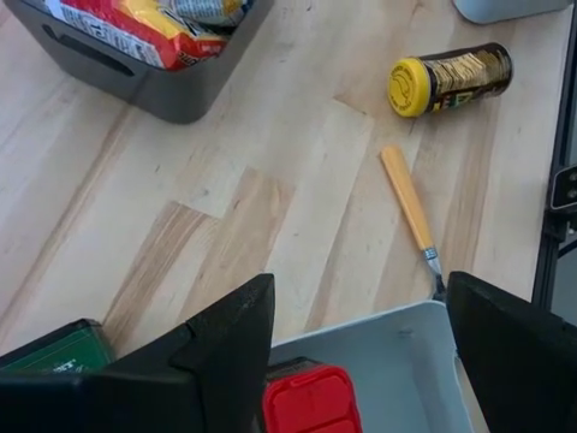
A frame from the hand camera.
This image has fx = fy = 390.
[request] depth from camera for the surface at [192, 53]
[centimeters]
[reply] 23.4 centimeters, roughly.
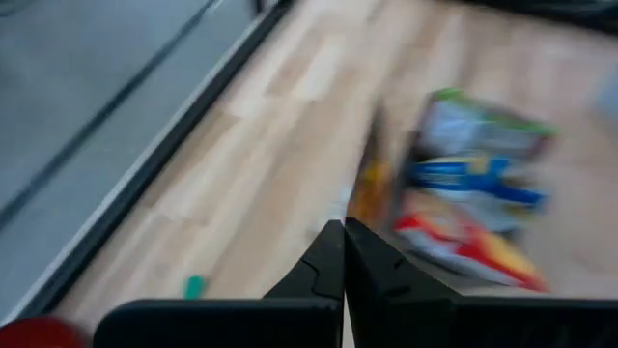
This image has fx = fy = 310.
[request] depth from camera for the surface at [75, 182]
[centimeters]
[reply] 130.5 centimeters, roughly.
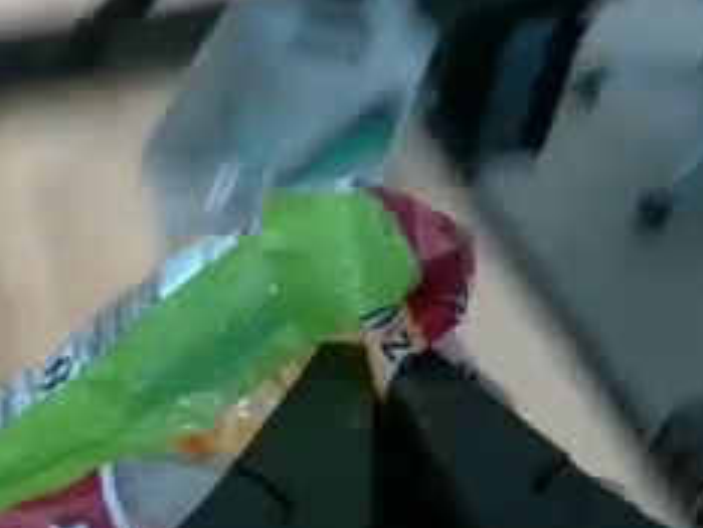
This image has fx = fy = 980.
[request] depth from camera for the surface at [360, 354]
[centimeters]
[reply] 10.2 centimeters, roughly.
